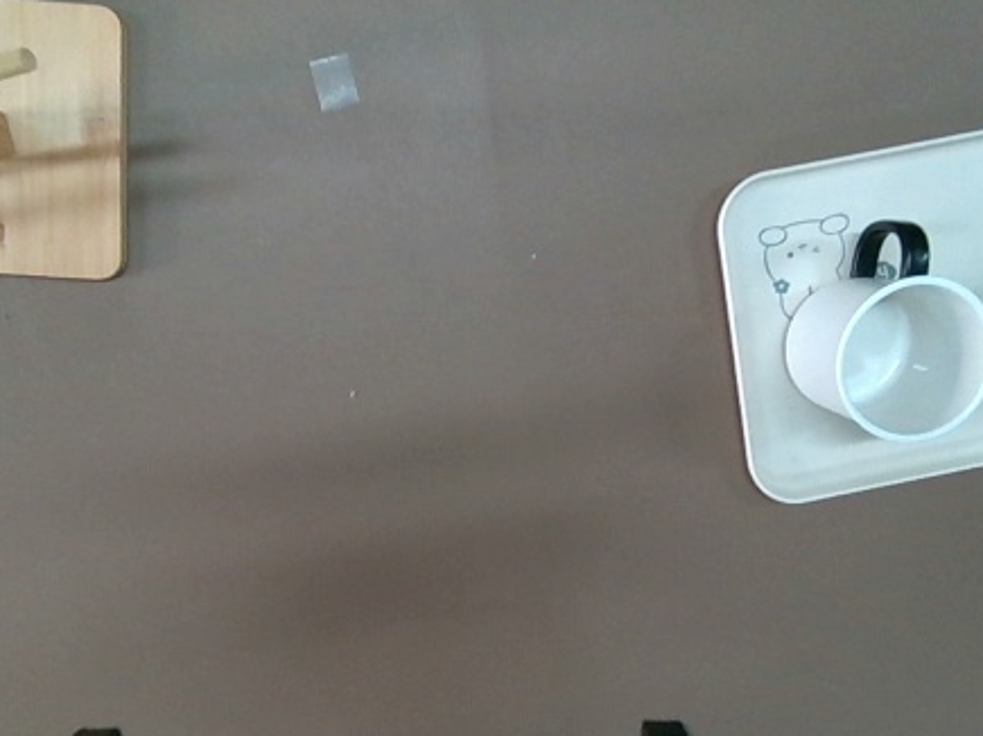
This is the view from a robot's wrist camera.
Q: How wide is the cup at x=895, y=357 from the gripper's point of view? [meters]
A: 0.11 m
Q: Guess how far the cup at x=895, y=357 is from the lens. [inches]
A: 23 in
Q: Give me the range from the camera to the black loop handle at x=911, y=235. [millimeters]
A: 499 mm
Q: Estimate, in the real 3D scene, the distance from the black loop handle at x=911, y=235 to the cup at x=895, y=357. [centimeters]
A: 11 cm
